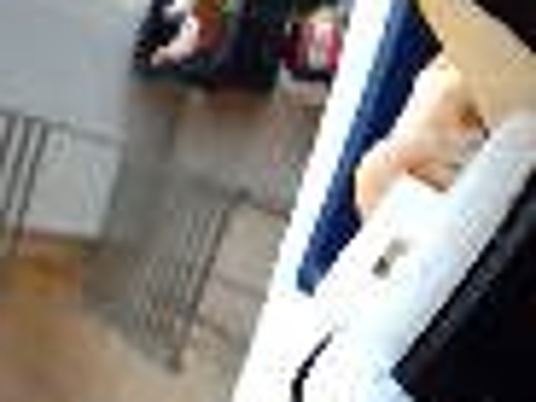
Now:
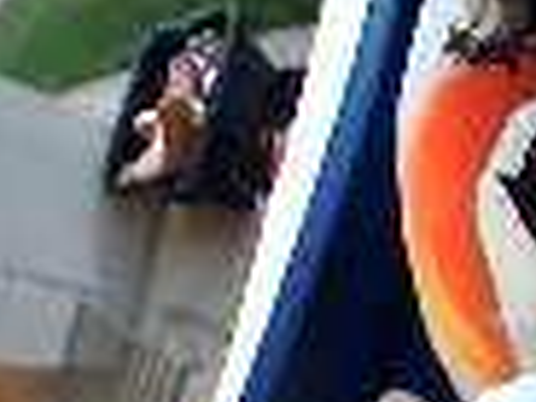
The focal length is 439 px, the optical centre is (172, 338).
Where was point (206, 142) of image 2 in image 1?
[237, 30]
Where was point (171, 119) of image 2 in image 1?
[204, 7]
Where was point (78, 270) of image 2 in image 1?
[118, 138]
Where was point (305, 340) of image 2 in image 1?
[412, 4]
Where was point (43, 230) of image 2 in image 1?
[80, 104]
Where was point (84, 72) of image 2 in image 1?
out of view
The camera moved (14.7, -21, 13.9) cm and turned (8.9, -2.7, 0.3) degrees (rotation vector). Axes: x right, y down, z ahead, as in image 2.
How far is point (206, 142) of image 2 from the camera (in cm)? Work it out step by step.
Match in image 1: (237, 30)
Lens distortion: too large to triangulate
Estimated depth: about 93.1 cm
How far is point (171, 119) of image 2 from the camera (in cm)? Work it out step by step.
Match in image 1: (204, 7)
Lens distortion: too large to triangulate
Estimated depth: about 100.2 cm
